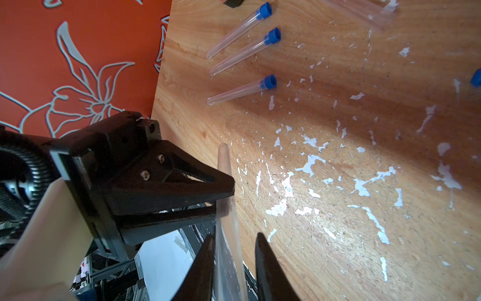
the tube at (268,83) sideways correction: 4.3 cm right.
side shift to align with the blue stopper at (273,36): 4.9 cm right.
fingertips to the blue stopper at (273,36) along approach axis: 20.3 cm.
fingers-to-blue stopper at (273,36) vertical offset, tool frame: 11.0 cm up.
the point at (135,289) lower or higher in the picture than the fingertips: Lower.
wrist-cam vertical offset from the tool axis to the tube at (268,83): 5.7 cm up.
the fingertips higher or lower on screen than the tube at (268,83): Lower.
